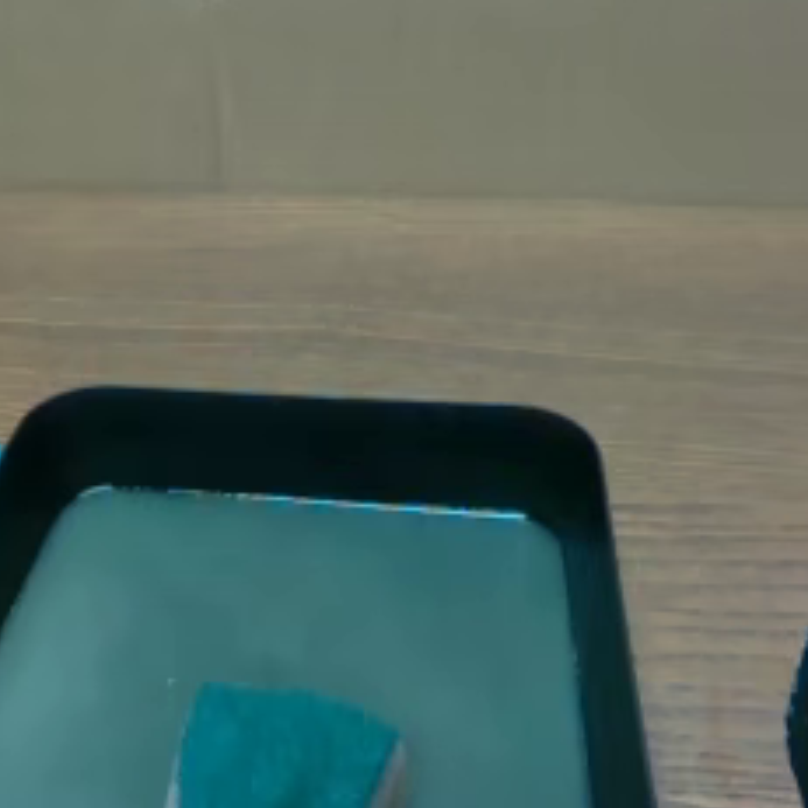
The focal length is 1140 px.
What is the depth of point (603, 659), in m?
0.30
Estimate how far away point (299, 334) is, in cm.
50.2
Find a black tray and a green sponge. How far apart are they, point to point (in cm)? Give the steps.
Black tray: pixel (106, 438), depth ≈ 39.3 cm
Green sponge: pixel (288, 792), depth ≈ 25.9 cm
Gap in the image plane ≈ 8.2 cm
Depth gap = 39.3 - 25.9 = 13.4 cm
Straight-line distance = sqrt(gap in the image plane^2 + depth gap^2) = sqrt(8.2^2 + 13.4^2) = 15.7 cm
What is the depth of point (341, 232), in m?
0.59
